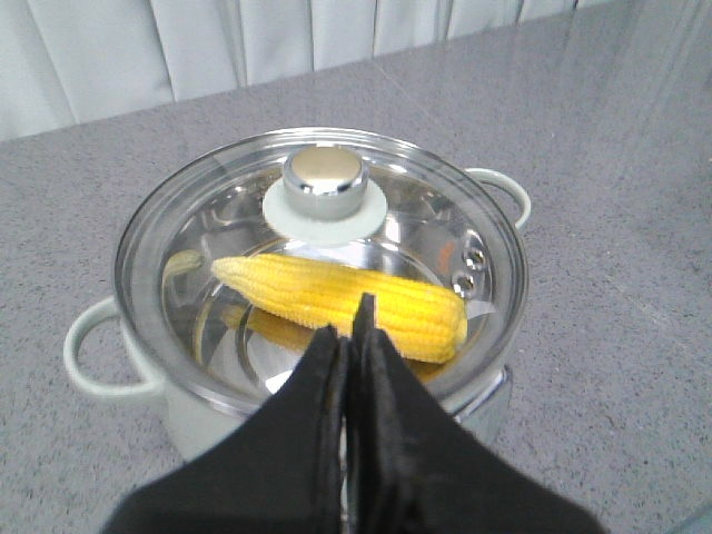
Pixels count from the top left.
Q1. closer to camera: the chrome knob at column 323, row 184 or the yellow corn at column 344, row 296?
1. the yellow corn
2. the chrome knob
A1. 2

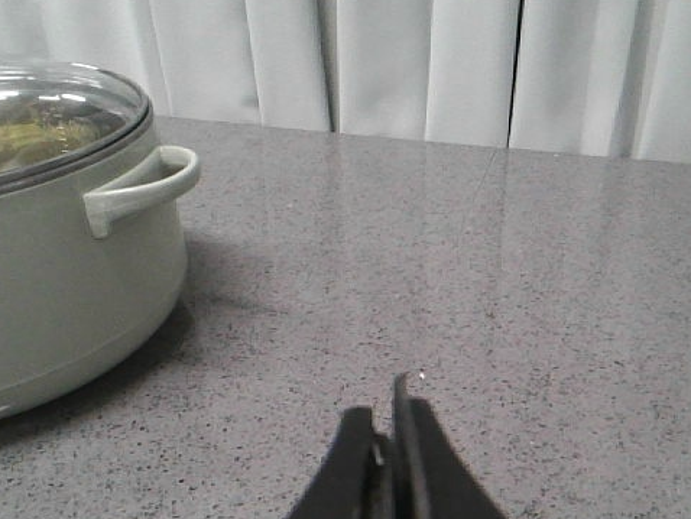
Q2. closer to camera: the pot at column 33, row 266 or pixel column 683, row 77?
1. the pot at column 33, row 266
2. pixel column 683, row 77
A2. 1

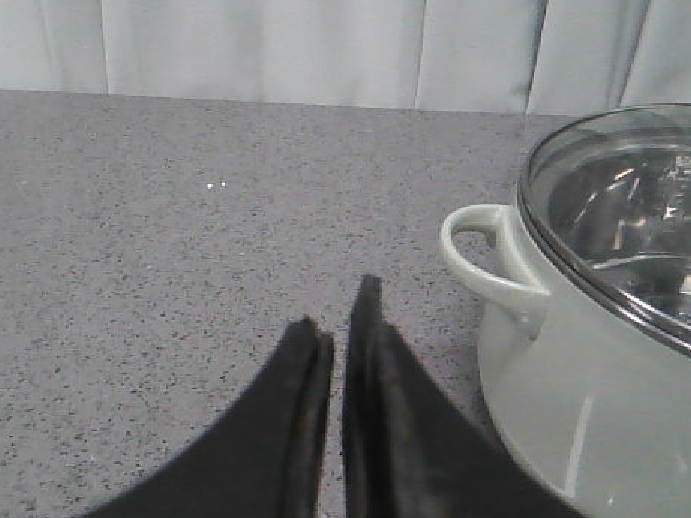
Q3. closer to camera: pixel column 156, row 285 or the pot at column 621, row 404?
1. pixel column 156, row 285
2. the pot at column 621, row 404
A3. 2

